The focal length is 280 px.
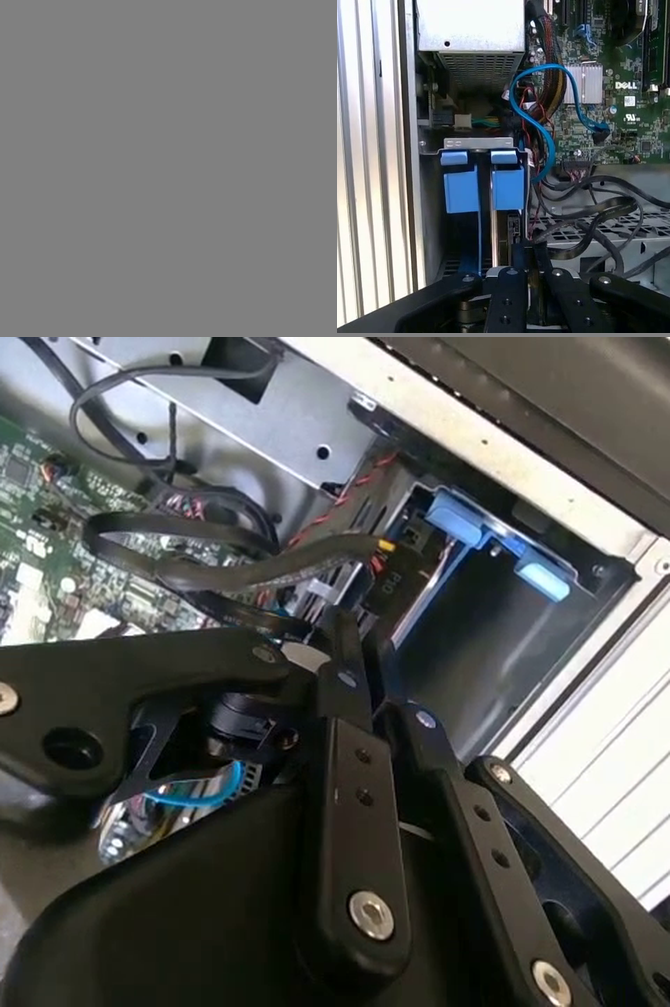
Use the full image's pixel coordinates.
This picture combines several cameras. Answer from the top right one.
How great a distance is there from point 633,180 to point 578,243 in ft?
0.479

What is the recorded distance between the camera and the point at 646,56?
12.25 inches

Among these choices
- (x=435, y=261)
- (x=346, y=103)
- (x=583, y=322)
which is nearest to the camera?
(x=583, y=322)

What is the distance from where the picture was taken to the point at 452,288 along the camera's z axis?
3.80 inches

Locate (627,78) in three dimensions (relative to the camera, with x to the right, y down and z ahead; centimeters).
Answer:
(14.4, -10.2, 31.8)

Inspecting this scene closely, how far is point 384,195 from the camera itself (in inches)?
12.60

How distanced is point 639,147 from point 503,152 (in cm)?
22.4

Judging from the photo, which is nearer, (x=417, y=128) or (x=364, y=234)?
(x=417, y=128)

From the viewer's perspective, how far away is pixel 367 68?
0.309m

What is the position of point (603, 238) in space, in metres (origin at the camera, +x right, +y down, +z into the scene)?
(0.089, 0.065, 0.242)

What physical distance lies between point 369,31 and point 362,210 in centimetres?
20.3

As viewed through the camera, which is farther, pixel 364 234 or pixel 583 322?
pixel 364 234

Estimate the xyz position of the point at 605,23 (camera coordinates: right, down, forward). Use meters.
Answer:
(0.116, -0.161, 0.310)

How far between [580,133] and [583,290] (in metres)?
0.250

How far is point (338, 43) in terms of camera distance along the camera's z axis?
11.92 inches

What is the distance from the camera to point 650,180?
347mm

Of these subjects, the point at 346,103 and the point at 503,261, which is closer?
the point at 503,261

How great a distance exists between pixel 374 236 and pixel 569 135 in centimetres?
25.6

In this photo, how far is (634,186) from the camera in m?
0.339

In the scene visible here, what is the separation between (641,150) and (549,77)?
0.160 meters

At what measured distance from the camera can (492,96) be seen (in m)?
0.303

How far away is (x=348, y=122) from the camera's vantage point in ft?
1.015

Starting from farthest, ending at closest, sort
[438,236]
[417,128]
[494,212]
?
[438,236] > [494,212] > [417,128]
